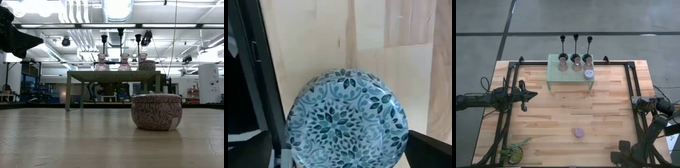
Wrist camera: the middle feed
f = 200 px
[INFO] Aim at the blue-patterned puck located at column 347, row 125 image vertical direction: up
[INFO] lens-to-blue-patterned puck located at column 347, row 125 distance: 102mm
